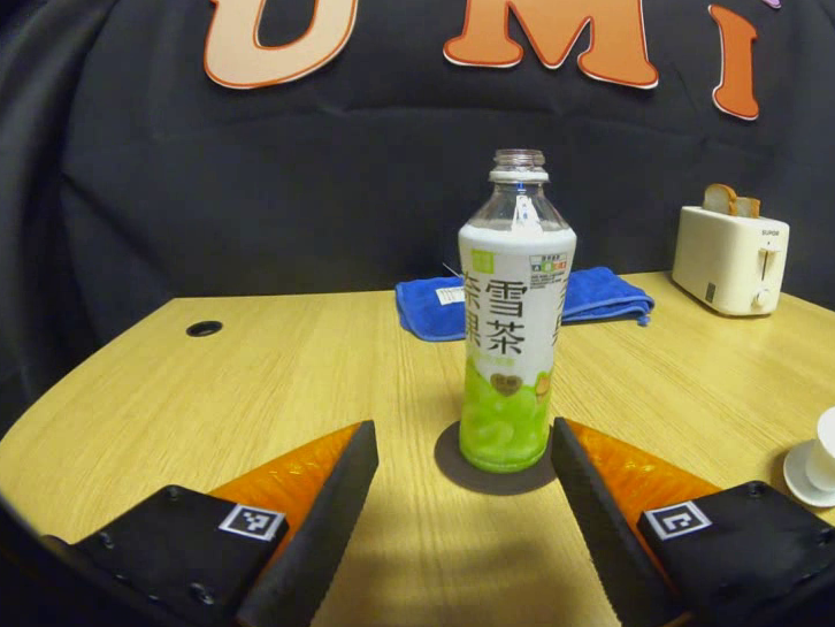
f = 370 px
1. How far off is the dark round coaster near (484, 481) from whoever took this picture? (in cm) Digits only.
20.8
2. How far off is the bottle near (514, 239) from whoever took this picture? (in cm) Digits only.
17.0
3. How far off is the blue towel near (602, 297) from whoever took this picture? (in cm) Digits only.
45.9
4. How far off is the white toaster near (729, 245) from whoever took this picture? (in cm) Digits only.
40.9
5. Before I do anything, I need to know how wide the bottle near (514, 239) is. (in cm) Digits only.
5.0
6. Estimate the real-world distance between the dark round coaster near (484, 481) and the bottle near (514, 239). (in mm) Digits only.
180
